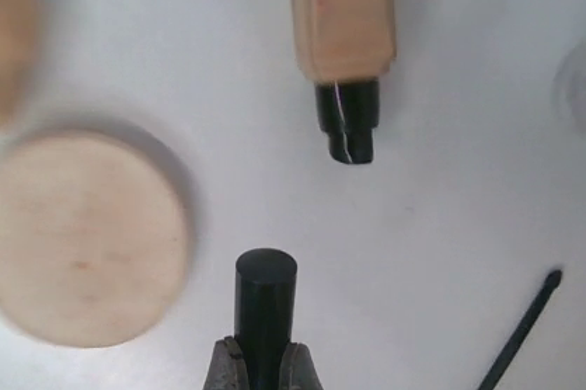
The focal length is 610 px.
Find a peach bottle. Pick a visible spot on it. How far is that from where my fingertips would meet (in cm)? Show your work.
Where the fingertips would meet: at (267, 352), depth ≈ 14.9 cm
Peach bottle: at (344, 31), depth ≈ 20.6 cm
Forward = object depth − fingertip depth = 20.6 − 14.9 = 5.7 cm
Right of the fingertips ≈ 2.5 cm
Down from the fingertips ≈ -10.3 cm
Straight-line distance = √(forward² + right² + down²) = √(5.7² + 2.5² + (-10.3)²) = 12.0 cm
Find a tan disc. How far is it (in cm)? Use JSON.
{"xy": [80, 234], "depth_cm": 24.7}
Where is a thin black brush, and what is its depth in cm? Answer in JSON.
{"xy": [495, 369], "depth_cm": 29.1}
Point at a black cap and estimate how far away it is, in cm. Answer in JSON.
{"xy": [264, 314], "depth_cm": 12.3}
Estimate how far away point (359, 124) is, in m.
0.223
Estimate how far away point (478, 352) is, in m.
0.289
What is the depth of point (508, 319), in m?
0.285
